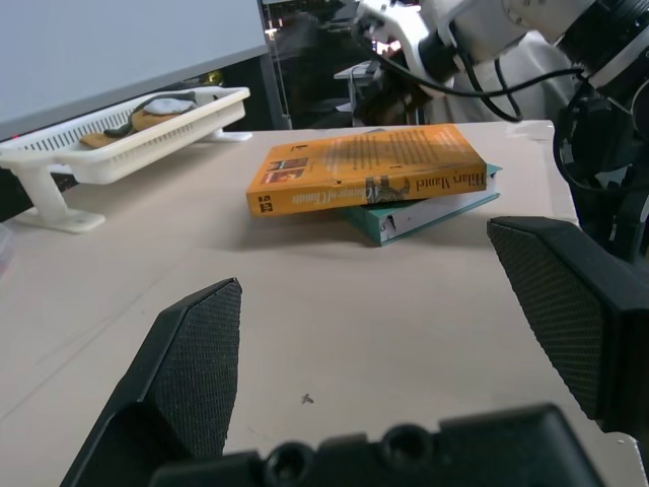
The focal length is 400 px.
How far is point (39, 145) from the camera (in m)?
0.55
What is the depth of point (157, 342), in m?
0.07
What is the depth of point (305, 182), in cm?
38.3
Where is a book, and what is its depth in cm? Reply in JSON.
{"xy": [418, 162], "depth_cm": 38.5}
